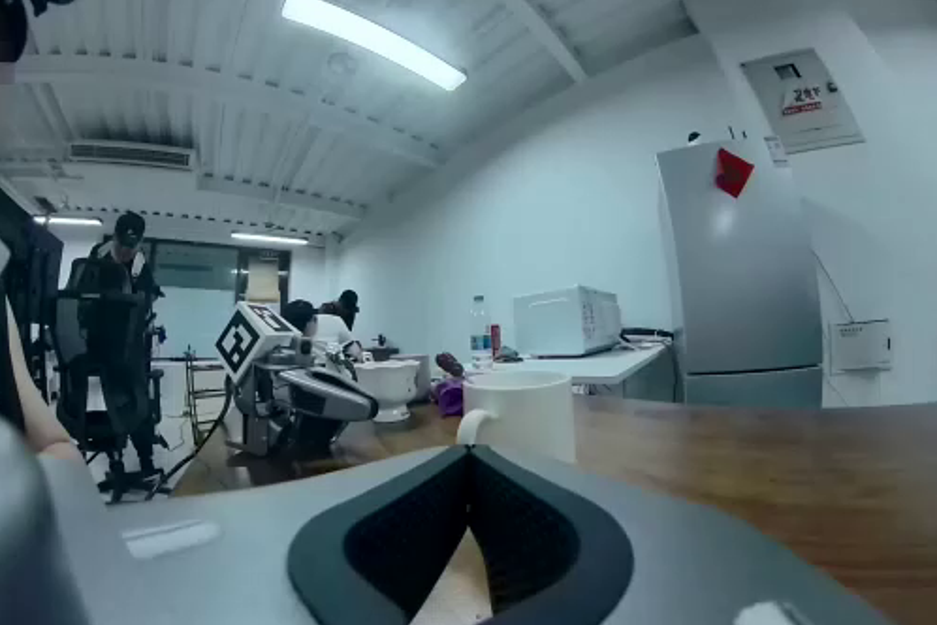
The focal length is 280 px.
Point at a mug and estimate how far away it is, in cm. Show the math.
Location: (510, 409)
Edges: (464, 406), (573, 419)
Size in pixels = sqrt((573 - 464)^2 + (419 - 406)^2) = 110 px
Physical size ≈ 7.0 cm
Distance from the camera = focal length * physical size / size in pixels = 280 * 7.0 / 110 = 17.8 cm
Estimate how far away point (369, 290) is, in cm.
369.4
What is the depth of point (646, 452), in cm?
23.3
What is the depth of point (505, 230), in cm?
219.6
